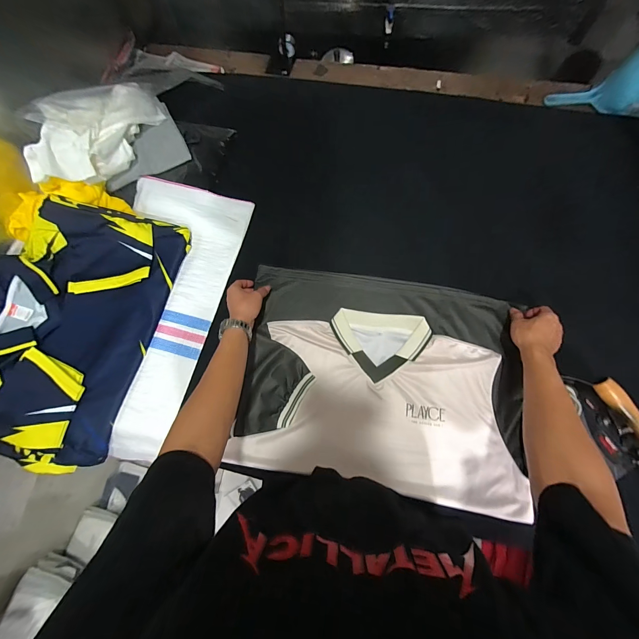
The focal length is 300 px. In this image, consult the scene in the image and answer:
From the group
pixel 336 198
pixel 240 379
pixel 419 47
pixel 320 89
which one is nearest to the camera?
pixel 240 379

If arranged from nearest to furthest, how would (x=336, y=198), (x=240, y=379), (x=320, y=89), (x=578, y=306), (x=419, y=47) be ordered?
(x=240, y=379), (x=578, y=306), (x=336, y=198), (x=320, y=89), (x=419, y=47)

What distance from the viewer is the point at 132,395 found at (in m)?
0.656

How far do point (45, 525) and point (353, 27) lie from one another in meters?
1.863

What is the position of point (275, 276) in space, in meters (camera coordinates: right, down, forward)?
(-0.105, -0.101, 0.697)

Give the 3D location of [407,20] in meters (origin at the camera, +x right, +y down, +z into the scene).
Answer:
(0.292, -0.986, 0.974)

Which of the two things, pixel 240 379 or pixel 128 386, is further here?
pixel 128 386

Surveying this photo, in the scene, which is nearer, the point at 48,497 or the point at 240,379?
the point at 240,379

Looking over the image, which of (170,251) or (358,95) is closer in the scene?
(170,251)

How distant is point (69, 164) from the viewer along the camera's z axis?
67.3cm

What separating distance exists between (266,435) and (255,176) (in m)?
0.651

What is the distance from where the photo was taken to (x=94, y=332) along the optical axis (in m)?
0.674

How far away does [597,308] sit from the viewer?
645mm

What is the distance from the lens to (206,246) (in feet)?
2.472

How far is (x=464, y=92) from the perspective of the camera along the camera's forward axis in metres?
0.851

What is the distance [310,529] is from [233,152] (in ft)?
2.942

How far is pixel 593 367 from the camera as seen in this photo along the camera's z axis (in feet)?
2.004

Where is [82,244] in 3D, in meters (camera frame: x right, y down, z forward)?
(-0.575, -0.181, 0.716)

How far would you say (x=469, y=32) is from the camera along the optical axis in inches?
39.54

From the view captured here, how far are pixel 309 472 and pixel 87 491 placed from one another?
2.884 ft

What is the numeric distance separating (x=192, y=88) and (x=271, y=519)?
1.079 metres

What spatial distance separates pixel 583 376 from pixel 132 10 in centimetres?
162.1

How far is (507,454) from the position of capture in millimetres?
576
